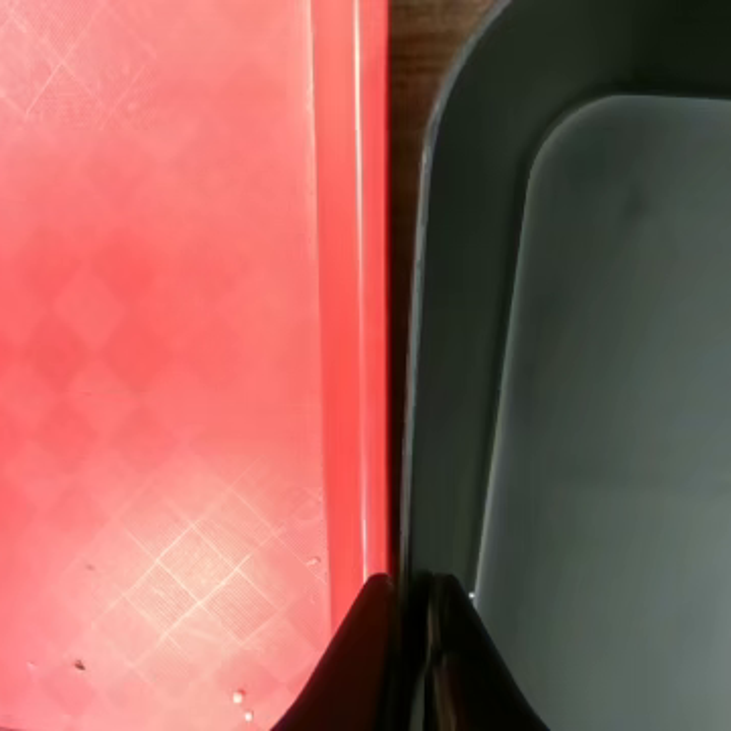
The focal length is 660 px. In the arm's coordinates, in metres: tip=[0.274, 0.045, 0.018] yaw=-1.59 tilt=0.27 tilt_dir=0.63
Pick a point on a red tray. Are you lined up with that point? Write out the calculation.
Red tray: pixel (76, 175)
Going straight down, the gripper lands at: (431, 532)
Offset right in the image ≈ -0.069 m
Offset up in the image ≈ 0.063 m
Image right, in the arm's axes = (cos(yaw), sin(yaw)) = (cos(-1.59), sin(-1.59)) = (-0.019, -1.000)
Image up, in the arm's axes = (-sin(yaw), cos(yaw)) = (1.000, -0.019)
Move = offset right × image right + offset up × image up = -0.069 × (-0.019, -1.000) + 0.063 × (1.000, -0.019) = (0.064, 0.068) m
Target = tip + move = (0.274, 0.045) + (0.064, 0.068) = (0.338, 0.113) m
Distance to move = √(0.064² + 0.068²) = 0.093 m
Lined up (within 0.02 m)? 0.093 ≥ 0.02, so no
